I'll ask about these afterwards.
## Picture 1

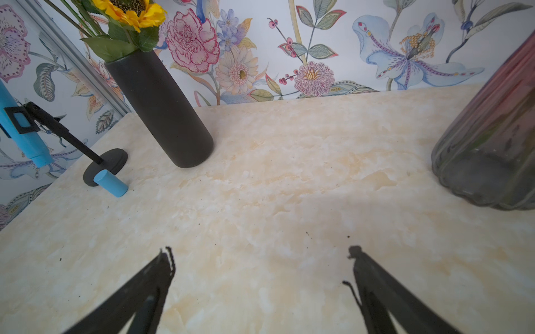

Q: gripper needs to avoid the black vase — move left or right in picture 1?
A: right
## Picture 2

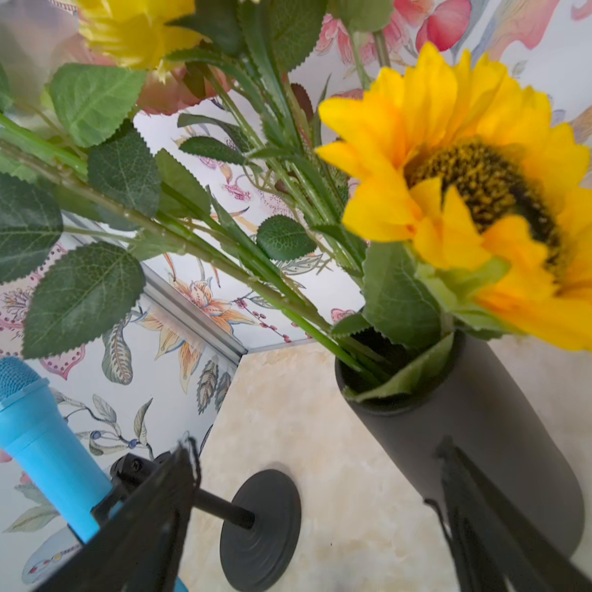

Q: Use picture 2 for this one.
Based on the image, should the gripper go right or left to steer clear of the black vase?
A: left
